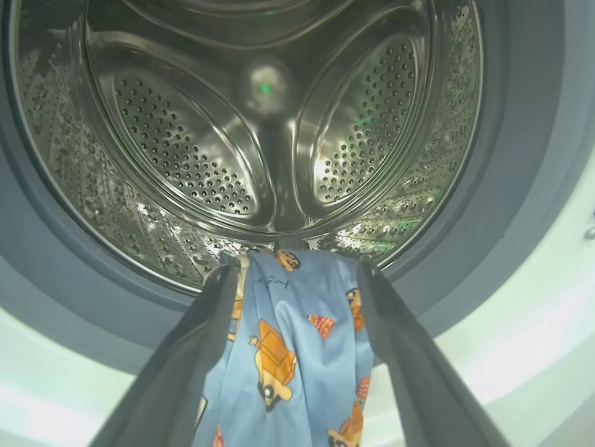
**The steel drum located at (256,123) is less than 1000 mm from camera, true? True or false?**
true

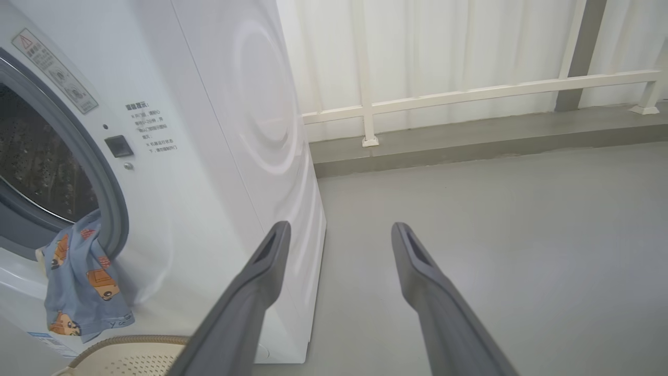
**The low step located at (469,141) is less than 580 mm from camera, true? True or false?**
false

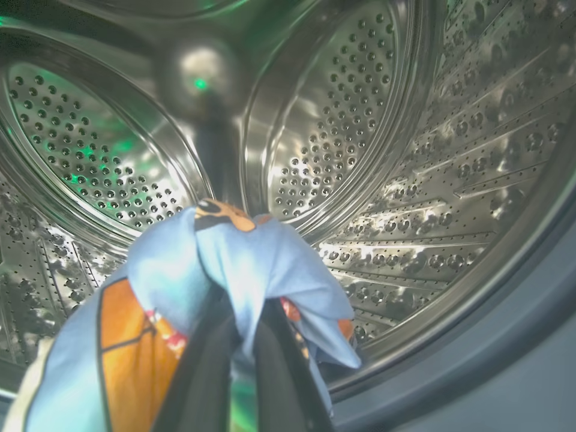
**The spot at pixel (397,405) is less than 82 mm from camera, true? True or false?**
false

